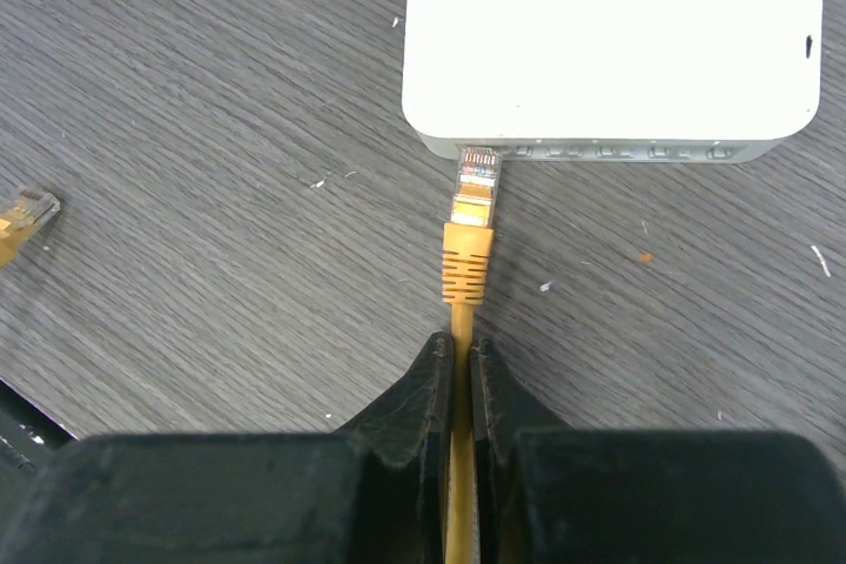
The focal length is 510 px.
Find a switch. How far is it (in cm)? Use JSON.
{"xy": [615, 71], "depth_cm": 12.4}
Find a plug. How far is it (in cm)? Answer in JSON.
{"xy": [474, 179], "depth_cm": 13.7}
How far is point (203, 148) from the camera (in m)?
0.165
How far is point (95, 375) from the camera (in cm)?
16.8
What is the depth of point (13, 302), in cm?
17.2
